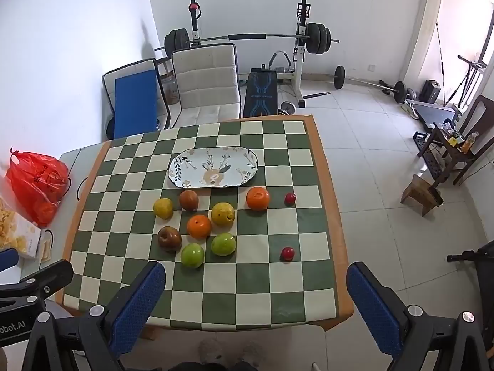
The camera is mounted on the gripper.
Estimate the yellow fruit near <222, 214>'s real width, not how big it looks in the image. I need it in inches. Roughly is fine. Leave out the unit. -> 2
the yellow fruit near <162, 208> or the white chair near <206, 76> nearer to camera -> yellow fruit
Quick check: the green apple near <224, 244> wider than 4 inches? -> nope
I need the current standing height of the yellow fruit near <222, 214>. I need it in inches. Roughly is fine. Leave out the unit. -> 2
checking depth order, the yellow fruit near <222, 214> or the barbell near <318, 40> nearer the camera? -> yellow fruit
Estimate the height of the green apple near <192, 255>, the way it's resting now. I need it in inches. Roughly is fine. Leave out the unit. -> 2
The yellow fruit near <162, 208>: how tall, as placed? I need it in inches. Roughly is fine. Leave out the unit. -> 2
